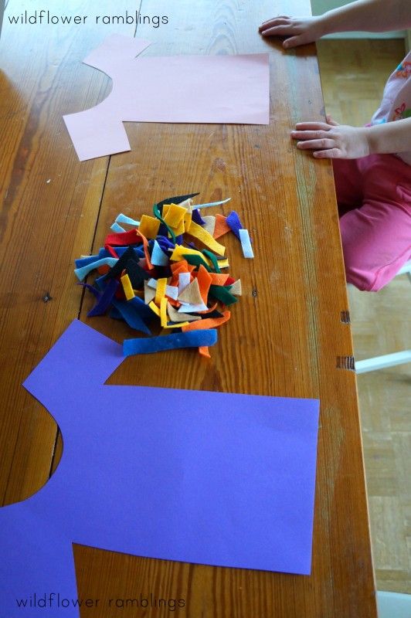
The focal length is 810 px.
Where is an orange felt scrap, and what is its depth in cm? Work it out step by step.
Position in the image: (208, 323)
Edges: (182, 330), (230, 316)
Apparent size = sqrt((230 - 182)^2 + (330 - 316)^2) = 50 px
Real size: about 5.0 cm
Distance = focal length * real size / apparent size = 810 * 5.0 / 50 = 81.0 cm
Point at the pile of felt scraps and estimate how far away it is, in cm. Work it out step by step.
Position in the image: (167, 275)
Edges: (116, 318), (238, 216)
Apparent size = sqrt((238 - 116)^2 + (318 - 216)^2) = 159 px
Real size: about 16.4 cm
Distance = focal length * real size / apparent size = 810 * 16.4 / 159 = 83.5 cm
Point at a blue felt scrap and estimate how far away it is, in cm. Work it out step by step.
Position in the image: (170, 342)
Edges: (123, 348), (216, 335)
Apparent size = sqrt((216 - 123)^2 + (348 - 335)^2) = 94 px
Real size: about 9.4 cm
Distance = focal length * real size / apparent size = 810 * 9.4 / 94 = 81.0 cm
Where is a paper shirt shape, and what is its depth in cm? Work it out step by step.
Position in the image: (168, 93)
Edges: (64, 116), (268, 77)
Apparent size = sqrt((268 - 64)^2 + (116 - 77)^2) = 208 px
Real size: about 25.7 cm
Distance = focal length * real size / apparent size = 810 * 25.7 / 208 = 100.1 cm
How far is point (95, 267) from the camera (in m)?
0.857
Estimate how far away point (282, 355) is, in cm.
80.5
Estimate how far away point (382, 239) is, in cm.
104.7
